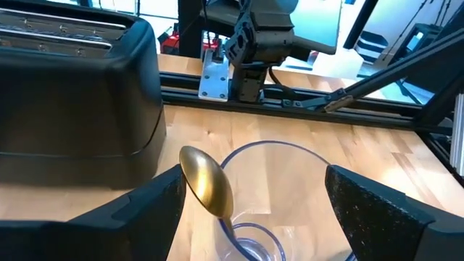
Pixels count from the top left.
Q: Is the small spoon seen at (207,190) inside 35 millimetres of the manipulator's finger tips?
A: yes
